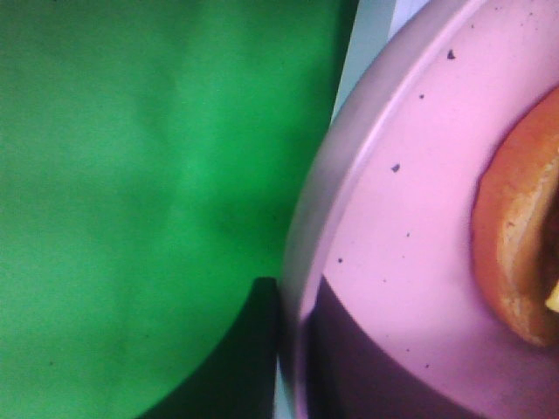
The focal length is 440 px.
The distance from the camera to the surface at [117, 312] comes out to 204 millimeters.
distance from the surface at [117, 312] to the surface at [243, 362] is roughly 148 millimeters
The 3D distance between the surface at [534, 222] and the surface at [449, 216] comes to 25 millimeters.
